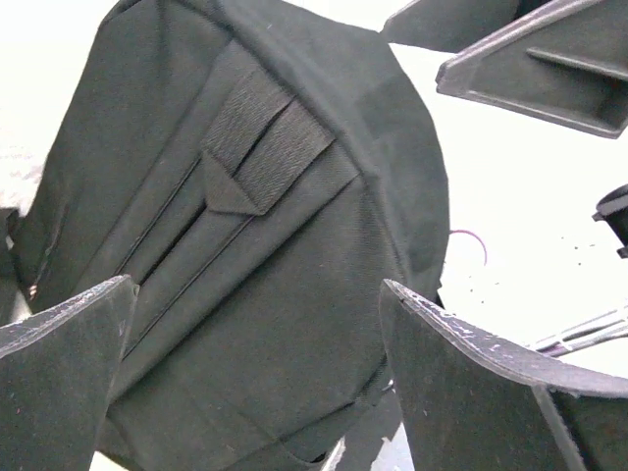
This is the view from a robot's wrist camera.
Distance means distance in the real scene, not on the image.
From point (403, 290) to point (447, 329) it is 3.0 centimeters.
Point (100, 369) and point (54, 69) sit about 69.4 centimeters from each other.
The image puts point (601, 233) at a depth of 50.9 centimeters.
Point (403, 290) is at a depth of 13.0 centimeters.
Between point (447, 329) and point (531, 421), the more distant from the lens is point (447, 329).
Between point (100, 369) and point (612, 228), the one that lies farther from the camera is point (612, 228).
Point (54, 69) has a depth from the camera of 63.1 centimeters.
The actual distance between point (531, 421) and point (612, 228) is close to 52.1 centimeters.
